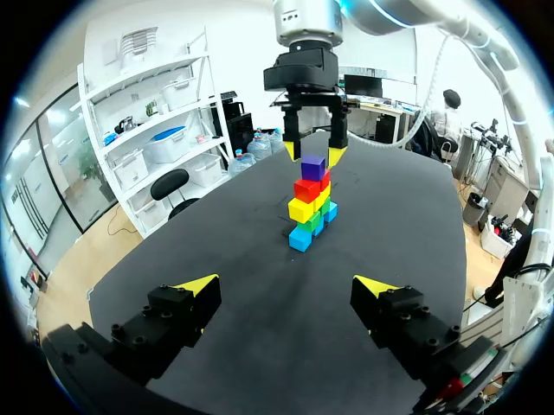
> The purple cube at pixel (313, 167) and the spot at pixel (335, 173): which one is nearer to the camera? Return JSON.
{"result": "purple cube at pixel (313, 167)"}
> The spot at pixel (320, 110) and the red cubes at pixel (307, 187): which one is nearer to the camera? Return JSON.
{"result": "red cubes at pixel (307, 187)"}
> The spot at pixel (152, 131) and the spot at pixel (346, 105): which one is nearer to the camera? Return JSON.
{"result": "spot at pixel (346, 105)"}
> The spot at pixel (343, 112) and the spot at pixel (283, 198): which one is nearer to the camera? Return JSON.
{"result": "spot at pixel (343, 112)"}
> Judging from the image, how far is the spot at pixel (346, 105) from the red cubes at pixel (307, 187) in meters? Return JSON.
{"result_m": 0.135}
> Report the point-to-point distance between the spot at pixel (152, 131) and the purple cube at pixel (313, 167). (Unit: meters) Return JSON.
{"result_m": 1.842}
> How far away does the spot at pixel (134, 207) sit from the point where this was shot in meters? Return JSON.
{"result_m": 1.239}
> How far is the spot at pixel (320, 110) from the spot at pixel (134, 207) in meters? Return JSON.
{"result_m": 3.392}
